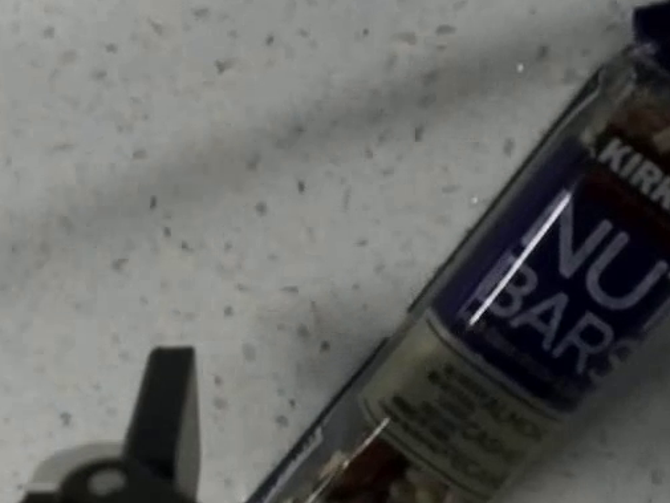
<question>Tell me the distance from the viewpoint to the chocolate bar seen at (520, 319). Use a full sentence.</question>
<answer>The depth of the chocolate bar seen at (520, 319) is 17.1 cm.</answer>
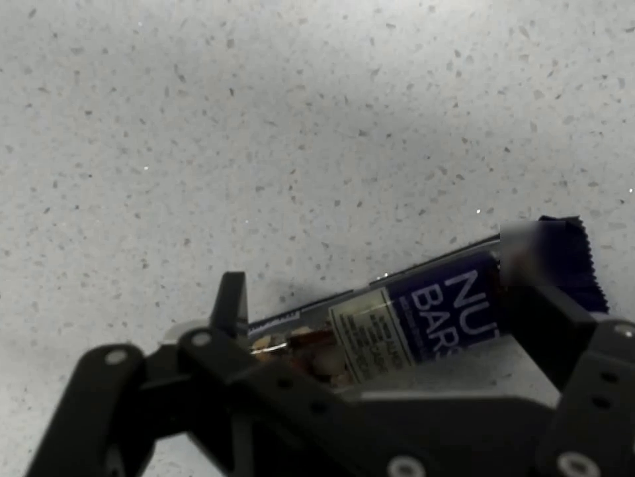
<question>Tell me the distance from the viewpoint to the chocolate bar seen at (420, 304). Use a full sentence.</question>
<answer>The depth of the chocolate bar seen at (420, 304) is 17.8 cm.</answer>
